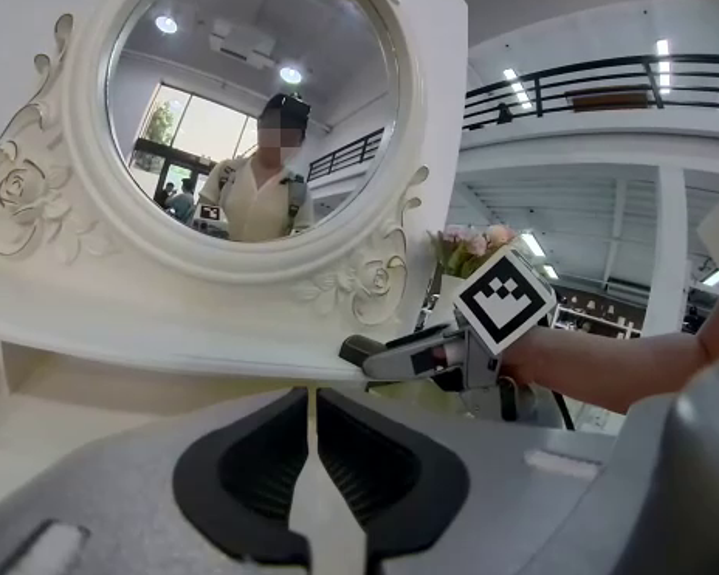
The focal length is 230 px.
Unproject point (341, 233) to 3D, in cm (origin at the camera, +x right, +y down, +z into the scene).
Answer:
(-2.4, -7.7, 32.6)

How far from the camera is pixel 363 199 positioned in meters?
0.347

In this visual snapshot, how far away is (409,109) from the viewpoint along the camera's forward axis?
360 mm

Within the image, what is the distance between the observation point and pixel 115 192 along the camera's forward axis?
148 millimetres

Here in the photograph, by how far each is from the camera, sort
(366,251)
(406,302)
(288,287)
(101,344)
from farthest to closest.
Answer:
(406,302), (366,251), (288,287), (101,344)

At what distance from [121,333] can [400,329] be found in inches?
17.43

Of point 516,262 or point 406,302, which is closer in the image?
point 516,262

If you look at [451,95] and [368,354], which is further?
[451,95]

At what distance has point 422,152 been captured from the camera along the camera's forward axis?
426 millimetres

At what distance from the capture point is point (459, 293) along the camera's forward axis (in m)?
0.201

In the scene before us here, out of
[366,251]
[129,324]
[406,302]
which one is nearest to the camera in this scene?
[129,324]

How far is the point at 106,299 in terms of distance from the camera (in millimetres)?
165

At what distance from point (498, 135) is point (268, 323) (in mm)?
2927

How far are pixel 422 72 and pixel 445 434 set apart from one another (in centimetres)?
55.9

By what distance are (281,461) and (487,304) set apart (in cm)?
18.3

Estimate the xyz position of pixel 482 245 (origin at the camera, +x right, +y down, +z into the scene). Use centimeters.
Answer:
(22.5, -7.3, 41.3)

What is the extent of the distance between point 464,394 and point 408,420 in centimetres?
17.5

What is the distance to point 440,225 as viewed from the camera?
0.524 meters

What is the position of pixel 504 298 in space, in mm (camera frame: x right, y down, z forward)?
(119, 10, 184)

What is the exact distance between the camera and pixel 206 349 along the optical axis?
0.180m

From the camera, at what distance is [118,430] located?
12.3 cm

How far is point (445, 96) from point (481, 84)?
3140mm
